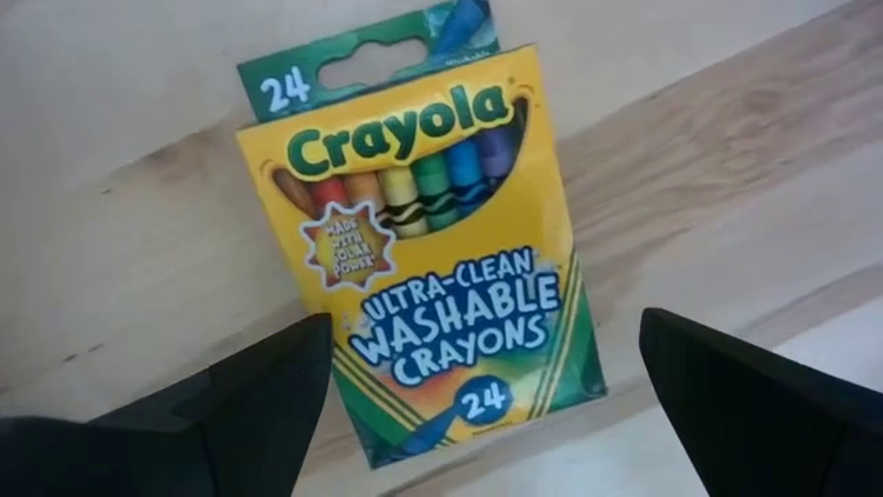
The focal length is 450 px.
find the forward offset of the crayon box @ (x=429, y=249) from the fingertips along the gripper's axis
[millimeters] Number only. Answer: 6
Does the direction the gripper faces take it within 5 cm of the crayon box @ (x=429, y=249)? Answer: yep
